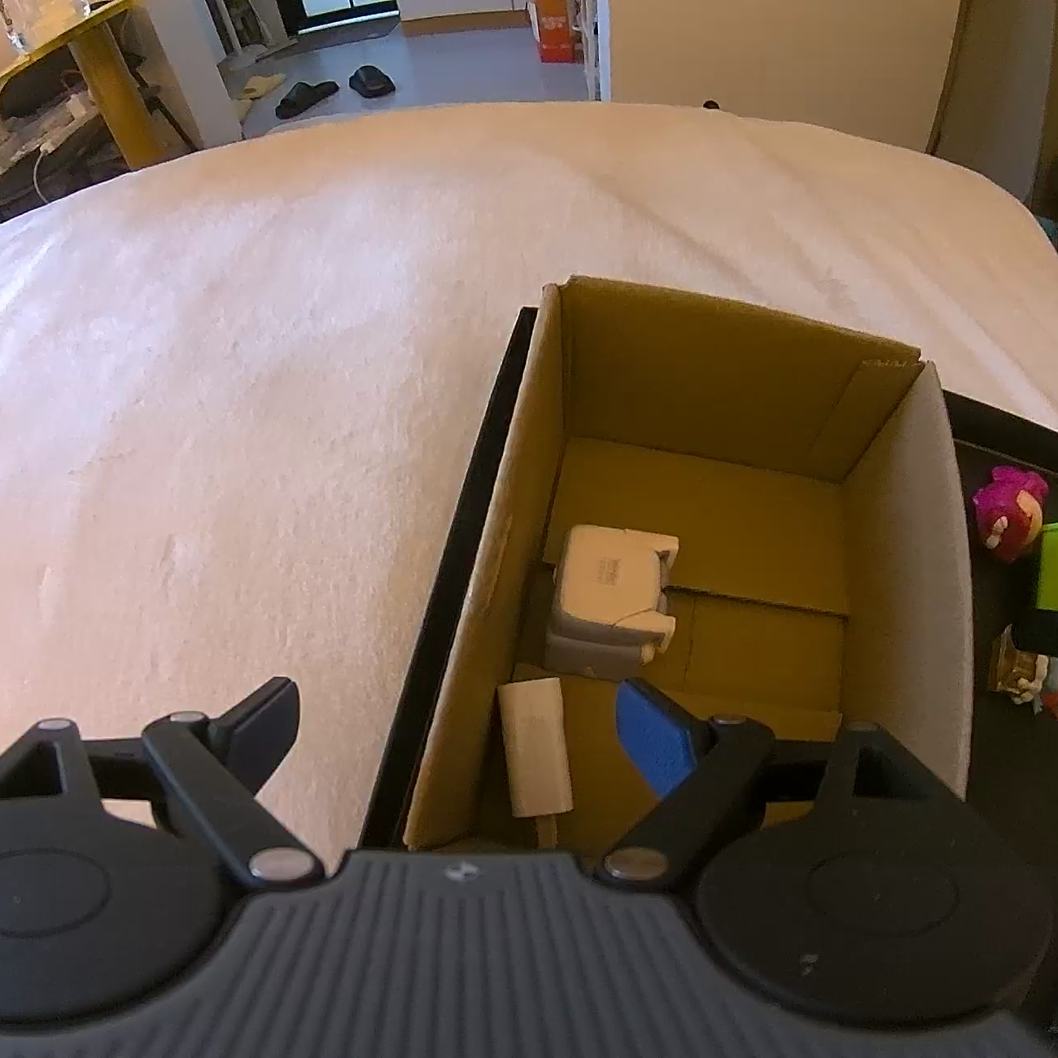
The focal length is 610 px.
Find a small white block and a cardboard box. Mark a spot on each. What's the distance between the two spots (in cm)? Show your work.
Small white block: pixel (536, 745), depth ≈ 19.3 cm
Cardboard box: pixel (907, 570), depth ≈ 17.7 cm
Offset across the image ≈ 15.0 cm
Depth offset = 19.3 − 17.7 = 1.6 cm
Straight-line distance = √(offset across the image² + depth offset²) = √(15.0² + 1.6²) = 15.1 cm
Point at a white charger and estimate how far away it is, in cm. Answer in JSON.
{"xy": [609, 578], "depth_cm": 20.8}
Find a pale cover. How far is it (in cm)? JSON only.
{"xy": [181, 424], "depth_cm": 35.1}
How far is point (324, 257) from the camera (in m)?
0.415
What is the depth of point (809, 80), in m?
0.996
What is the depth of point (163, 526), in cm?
31.3
